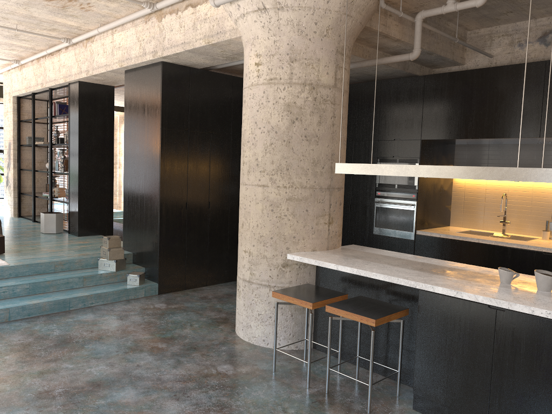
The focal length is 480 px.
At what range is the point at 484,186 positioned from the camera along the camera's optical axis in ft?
22.3

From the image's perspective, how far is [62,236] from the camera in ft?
26.0

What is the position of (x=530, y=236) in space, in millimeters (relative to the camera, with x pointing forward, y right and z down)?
(6323, 3362, 389)

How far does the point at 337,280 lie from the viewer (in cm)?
439

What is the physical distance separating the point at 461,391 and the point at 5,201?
34.3 ft

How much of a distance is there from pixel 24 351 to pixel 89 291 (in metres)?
1.51

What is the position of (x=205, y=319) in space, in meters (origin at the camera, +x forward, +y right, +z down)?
(5.36, -0.79, 1.27)

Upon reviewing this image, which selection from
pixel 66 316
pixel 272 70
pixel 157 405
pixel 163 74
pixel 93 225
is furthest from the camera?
pixel 93 225

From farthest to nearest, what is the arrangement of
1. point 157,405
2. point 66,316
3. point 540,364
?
1. point 66,316
2. point 157,405
3. point 540,364

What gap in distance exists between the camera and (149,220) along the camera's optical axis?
6401 millimetres

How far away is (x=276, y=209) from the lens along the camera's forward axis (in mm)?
4484

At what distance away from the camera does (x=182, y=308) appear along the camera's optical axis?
575 cm

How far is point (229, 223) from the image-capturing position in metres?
7.04

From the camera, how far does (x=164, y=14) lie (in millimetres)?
5721

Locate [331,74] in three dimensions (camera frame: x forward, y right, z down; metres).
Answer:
(4.46, 0.52, -1.23)

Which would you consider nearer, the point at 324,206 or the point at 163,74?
the point at 324,206

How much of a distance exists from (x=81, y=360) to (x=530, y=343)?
3.50 metres

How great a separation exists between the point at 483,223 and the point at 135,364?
5095 mm

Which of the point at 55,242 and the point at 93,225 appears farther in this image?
the point at 93,225

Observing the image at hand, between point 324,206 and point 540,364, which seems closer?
point 540,364

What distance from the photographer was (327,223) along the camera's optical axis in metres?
4.60

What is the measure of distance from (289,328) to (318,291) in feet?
2.32

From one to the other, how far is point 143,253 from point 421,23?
4.47 m
